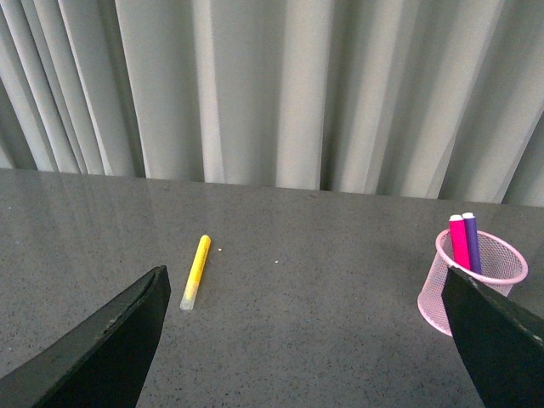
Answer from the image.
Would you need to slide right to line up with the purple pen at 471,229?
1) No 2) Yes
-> 2)
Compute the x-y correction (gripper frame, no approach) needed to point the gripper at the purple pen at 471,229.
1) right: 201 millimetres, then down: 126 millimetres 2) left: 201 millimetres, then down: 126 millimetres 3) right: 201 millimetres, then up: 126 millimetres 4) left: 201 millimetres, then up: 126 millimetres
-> 1)
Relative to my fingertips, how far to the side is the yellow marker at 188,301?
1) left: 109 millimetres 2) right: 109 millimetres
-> 1)
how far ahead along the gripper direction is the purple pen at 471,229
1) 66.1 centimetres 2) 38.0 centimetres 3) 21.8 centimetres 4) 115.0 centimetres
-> 3)
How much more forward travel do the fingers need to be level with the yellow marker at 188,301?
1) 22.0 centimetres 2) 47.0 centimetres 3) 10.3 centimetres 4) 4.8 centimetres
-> 1)
